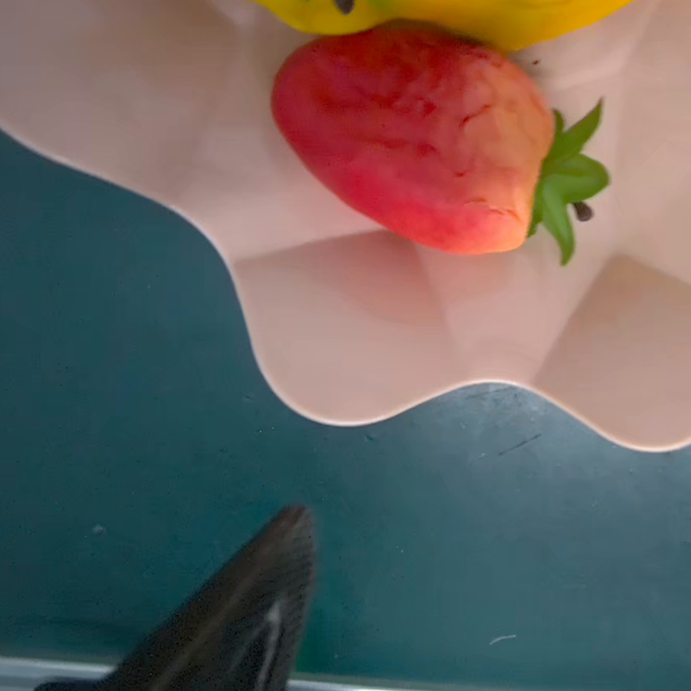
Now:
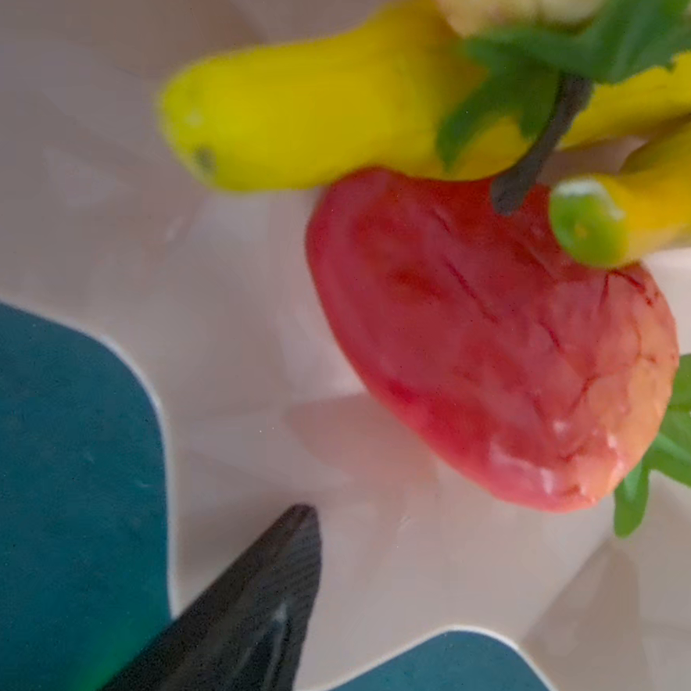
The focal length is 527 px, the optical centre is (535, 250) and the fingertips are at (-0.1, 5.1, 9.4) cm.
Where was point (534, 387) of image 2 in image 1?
[425, 140]
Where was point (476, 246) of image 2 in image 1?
[367, 69]
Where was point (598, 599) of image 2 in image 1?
[591, 340]
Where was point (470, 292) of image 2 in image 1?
[370, 96]
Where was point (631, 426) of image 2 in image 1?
[509, 148]
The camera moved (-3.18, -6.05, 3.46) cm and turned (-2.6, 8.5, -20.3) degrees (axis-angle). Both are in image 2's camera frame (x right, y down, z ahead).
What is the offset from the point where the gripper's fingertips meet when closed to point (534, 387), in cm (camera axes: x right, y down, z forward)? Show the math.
Same point in image 1: (425, 140)
Lens distortion: small
With the camera's turn undone = (425, 140) rotated by (2.6, -8.5, 20.3) degrees = (393, 63)
Disparity in y = 63 − 387 = -324 px
Pixels from centre = 63 − 250 = -187 px
Depth = (focal length × move down − pixels from centre × move ahead) / disparity = (527 × (-6.05) − (-187) × 3.46) / (-324) = (-3188.35 − (-647.02)) / (-324) = -2541.33 / (-324) = 7.8 cm
Right of the camera = (x − centre x) × depth / focal length = (534 − 535) × 7.8 / 527 = 0.0 cm
Down from the camera = (y − centre y) × depth / focal length = (387 − 250) × 7.8 / 527 = 2.0 cm
From the fingertips = (right, down, depth) − fingertips = (0.0, 2.0, 7.8) − (-0.1, 5.1, 9.4) = (0.1, -3.1, -1.6) cm
Would the fingertips close on that exact spot? no
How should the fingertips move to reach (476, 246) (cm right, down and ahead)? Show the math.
Same point in image 1: (367, 69)
Lens distortion: small
With the camera's turn undone = (367, 69) rotated by (2.6, -8.5, 20.3) degrees = (359, -33)
Disparity in y = -33 − 246 = -279 px
Pixels from centre = -33 − 250 = -283 px
Depth = (focal length × move down − pixels from centre × move ahead) / disparity = (527 × (-6.05) − (-283) × 3.46) / (-279) = (-3188.35 − (-979.18)) / (-279) = -2209.17 / (-279) = 7.9 cm
Right of the camera = (x − centre x) × depth / focal length = (476 − 535) × 7.9 / 527 = -0.9 cm
Down from the camera = (y − centre y) × depth / focal length = (246 − 250) × 7.9 / 527 = -0.1 cm
From the fingertips = (right, down, depth) − fingertips = (-0.9, -0.1, 7.9) − (-0.1, 5.1, 9.4) = (-0.8, -5.2, -1.5) cm
Would the fingertips close on that exact spot? no
